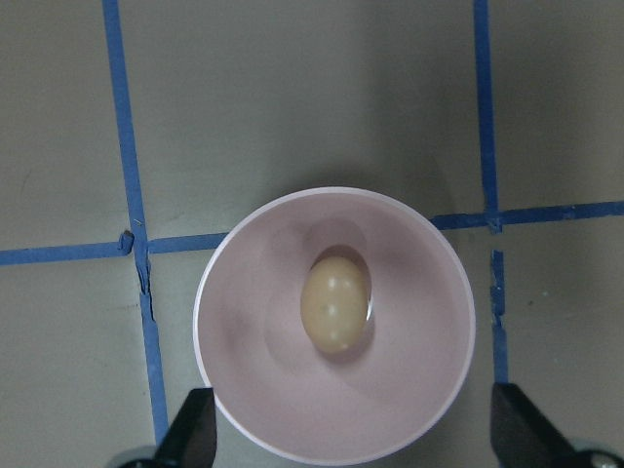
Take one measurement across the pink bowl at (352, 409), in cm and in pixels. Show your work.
Real size ≈ 14.8 cm
Edge pixels: (193, 326), (474, 326)
Size in pixels = 474 − 193 = 281 px
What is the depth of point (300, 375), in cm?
29.4
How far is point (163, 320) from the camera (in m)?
0.303
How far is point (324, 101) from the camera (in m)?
0.292
